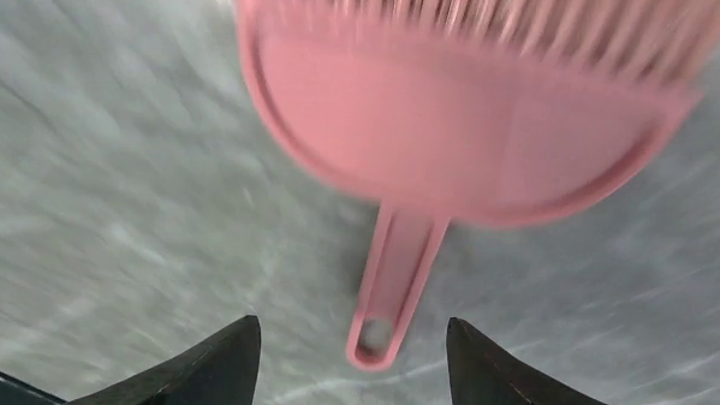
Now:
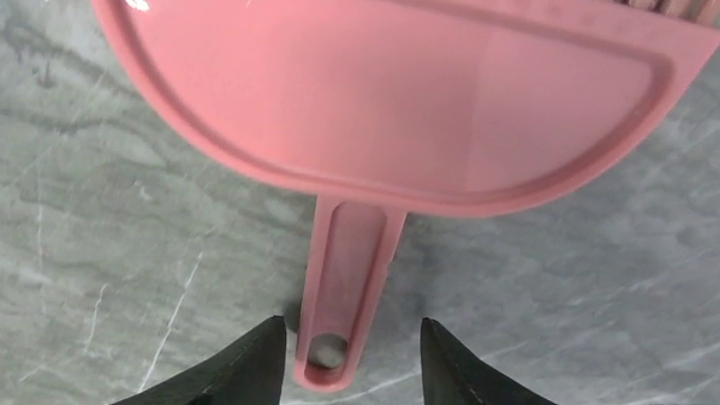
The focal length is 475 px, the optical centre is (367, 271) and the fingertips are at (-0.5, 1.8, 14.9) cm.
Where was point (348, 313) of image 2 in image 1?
[395, 302]
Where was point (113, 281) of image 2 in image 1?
[209, 262]
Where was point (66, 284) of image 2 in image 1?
[173, 262]
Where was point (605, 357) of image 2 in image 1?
[613, 360]
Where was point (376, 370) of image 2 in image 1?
[414, 356]
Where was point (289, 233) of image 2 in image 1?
[354, 233]
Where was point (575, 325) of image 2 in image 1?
[586, 327]
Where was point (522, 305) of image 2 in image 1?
[541, 307]
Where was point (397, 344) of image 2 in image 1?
[434, 333]
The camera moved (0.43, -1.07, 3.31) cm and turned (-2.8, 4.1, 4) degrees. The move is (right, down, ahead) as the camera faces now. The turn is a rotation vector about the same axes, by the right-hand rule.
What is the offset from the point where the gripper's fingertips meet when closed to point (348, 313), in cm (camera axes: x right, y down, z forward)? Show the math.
Same point in image 1: (395, 302)
Lens distortion: small
Corrected for the turn = (395, 302) rotated by (2.8, -4.1, -4) degrees = (362, 278)
Disparity in y = 278 - 313 = -35 px
Pixels from centre = 278 - 271 = 7 px
Depth = (focal length · move down - pixels from centre · move ahead) / disparity = (475 · (-1.07) - 7 · 3.31) / (-35) = (-508.25 - 23.17) / (-35) = -531.42 / (-35) = 15.2 cm
Right of the camera = (x - centre x) · depth / focal length = (348 - 367) · 15.2 / 475 = -0.6 cm
Down from the camera = (y - centre y) · depth / focal length = (313 - 271) · 15.2 / 475 = 1.3 cm
From the fingertips = (right, down, depth) - fingertips = (-0.6, 1.3, 15.2) - (-0.5, 1.8, 14.9) = (-0.1, -0.5, 0.3) cm
If I closed now, would that point be between the fingertips? maybe
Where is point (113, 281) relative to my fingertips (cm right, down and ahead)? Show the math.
Same point in image 1: (209, 262)
Lens distortion: small
Corrected for the turn = (209, 262) rotated by (2.8, -4.1, -4) degrees = (169, 251)
Disparity in x = 169 - 113 = 56 px
Pixels from centre = 169 - 367 = -198 px
Depth = (focal length · move right - pixels from centre · move ahead) / disparity = (475 · 0.43 - (-198) · 3.31) / 56 = (204.25 - (-655.38)) / 56 = 859.63 / 56 = 15.4 cm
Right of the camera = (x - centre x) · depth / focal length = (113 - 367) · 15.4 / 475 = -8.2 cm
Down from the camera = (y - centre y) · depth / focal length = (281 - 271) · 15.4 / 475 = 0.3 cm
From the fingertips = (right, down, depth) - fingertips = (-8.2, 0.3, 15.4) - (-0.5, 1.8, 14.9) = (-7.7, -1.5, 0.5) cm
If I closed now, would that point be between the fingertips? no
